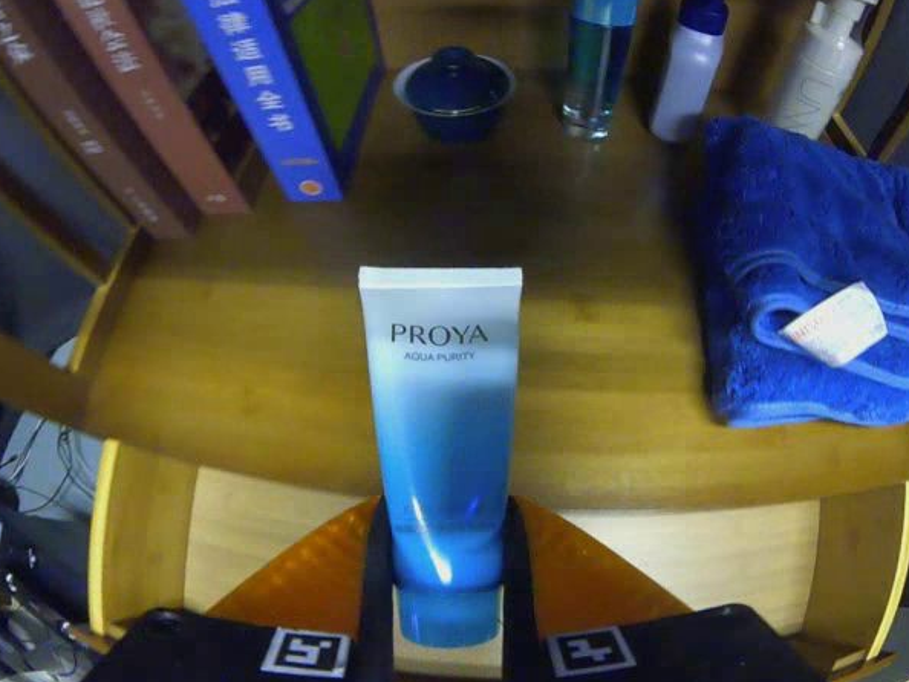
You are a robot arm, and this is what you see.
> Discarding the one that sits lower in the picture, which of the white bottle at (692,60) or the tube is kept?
The white bottle
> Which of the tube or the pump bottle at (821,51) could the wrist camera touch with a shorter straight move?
The tube
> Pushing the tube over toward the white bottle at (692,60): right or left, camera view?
Right
